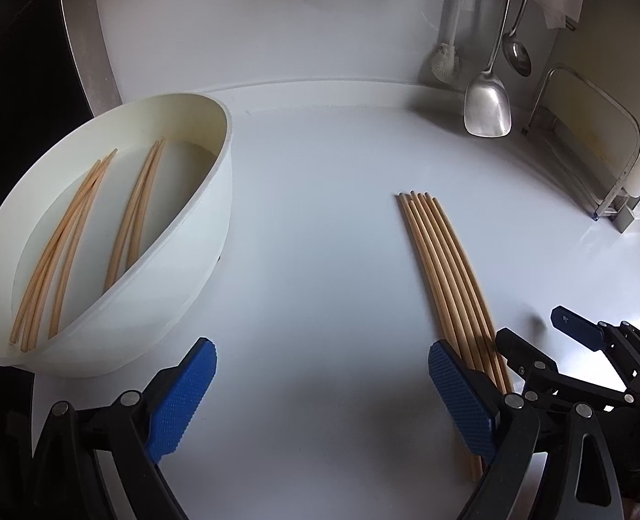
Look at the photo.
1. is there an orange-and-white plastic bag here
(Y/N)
N
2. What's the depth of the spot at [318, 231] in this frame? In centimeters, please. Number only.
22.2
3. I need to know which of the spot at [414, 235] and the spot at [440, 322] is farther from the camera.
spot at [414, 235]
